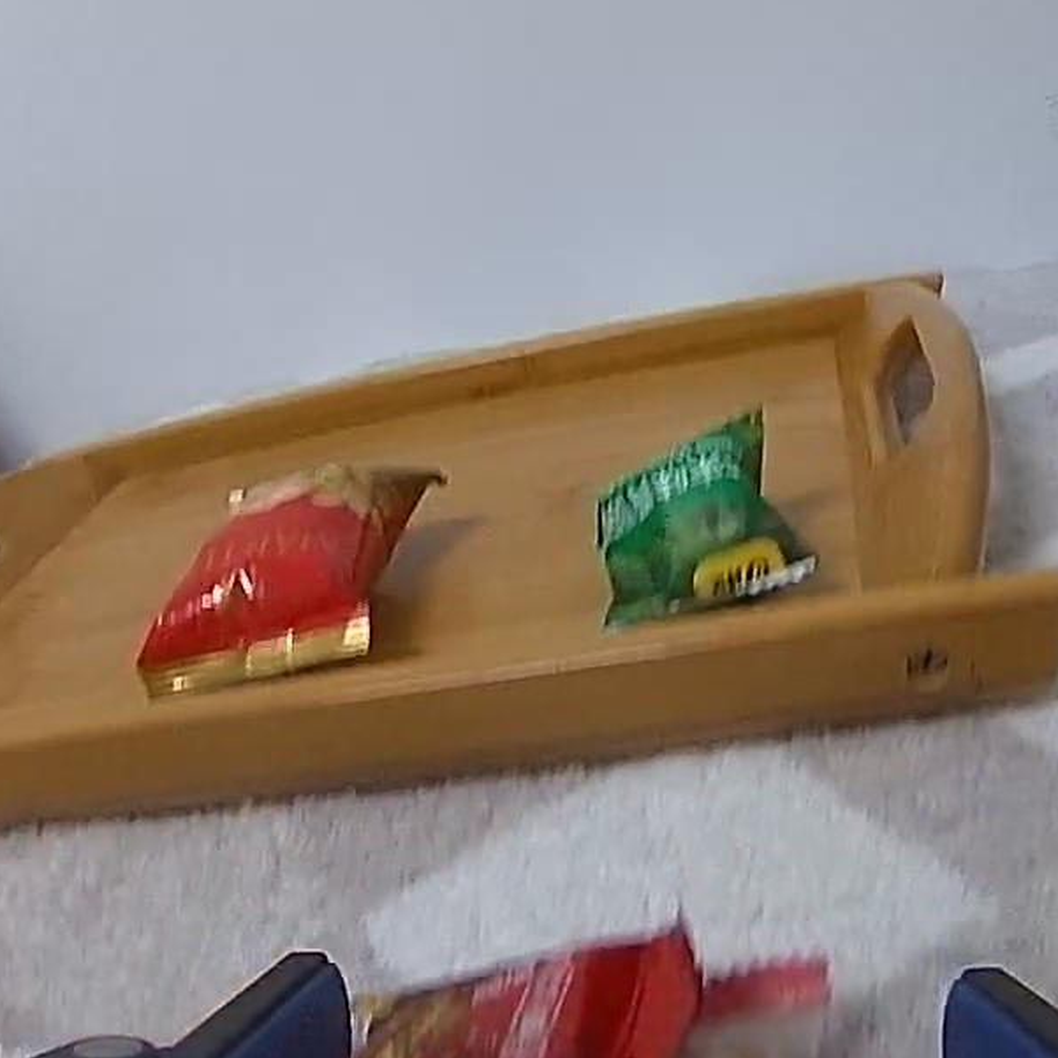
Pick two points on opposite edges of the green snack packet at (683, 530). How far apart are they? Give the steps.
Physical size ≈ 4.0 cm
Edge pixels: (601, 560), (769, 500)
Apparent size = √((769 − 601)² + (560 − 500)²) = 178 px
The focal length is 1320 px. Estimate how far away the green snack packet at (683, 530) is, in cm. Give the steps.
Distance = focal length × physical size ÷ apparent size = 1320 × 4.0 ÷ 178 = 29.7 cm
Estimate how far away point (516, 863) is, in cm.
25.2
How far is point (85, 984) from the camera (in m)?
0.247
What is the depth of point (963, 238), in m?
0.668
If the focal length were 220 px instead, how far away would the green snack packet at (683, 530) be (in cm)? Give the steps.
Distance = focal length × physical size ÷ apparent size = 220 × 4.0 ÷ 178 = 4.9 cm
